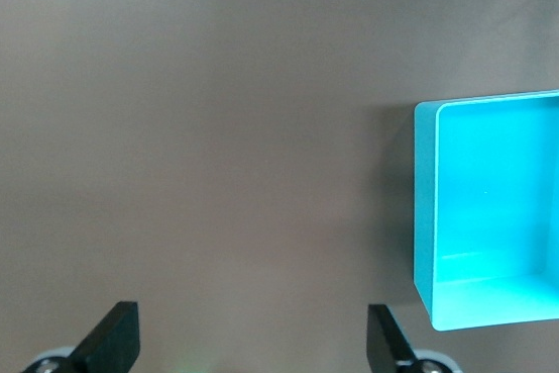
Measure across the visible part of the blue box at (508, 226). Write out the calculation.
Real span ≈ 31.8 cm
Edge pixels: (508, 95), (508, 322)
Apparent span = 322 − 95 = 227 px
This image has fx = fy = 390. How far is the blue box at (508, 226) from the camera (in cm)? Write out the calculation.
Depth = focal length × real span / apparent span = 390 × 31.8 / 227 = 54.6 cm
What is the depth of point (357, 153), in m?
0.583
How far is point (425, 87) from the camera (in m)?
0.562
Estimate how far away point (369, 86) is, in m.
0.559
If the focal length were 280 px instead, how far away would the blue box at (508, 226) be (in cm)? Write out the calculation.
Depth = focal length × real span / apparent span = 280 × 31.8 / 227 = 39.2 cm
